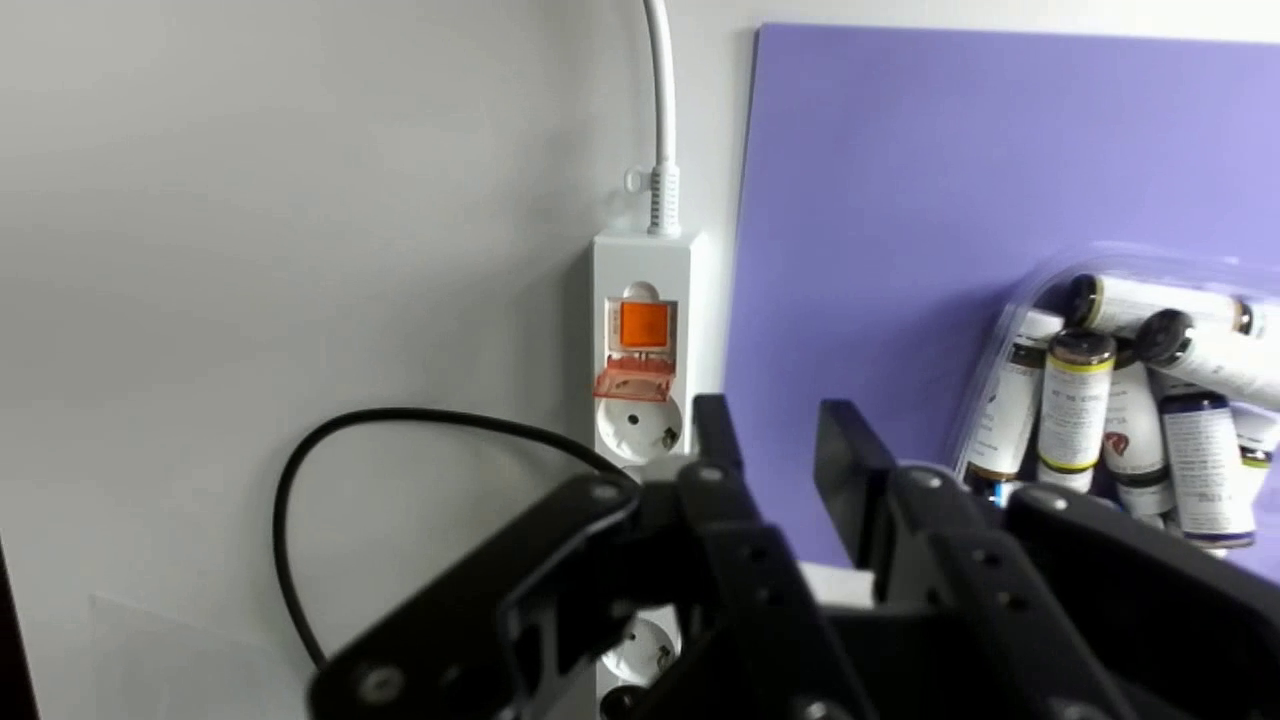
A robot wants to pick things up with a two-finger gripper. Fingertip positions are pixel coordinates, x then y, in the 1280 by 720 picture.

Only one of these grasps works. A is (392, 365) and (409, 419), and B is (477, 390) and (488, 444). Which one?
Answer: B

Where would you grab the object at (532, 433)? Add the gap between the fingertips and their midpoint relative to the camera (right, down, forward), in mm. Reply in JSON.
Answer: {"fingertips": [[504, 395], [510, 447]], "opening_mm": 30, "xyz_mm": [-74, 31, 396]}

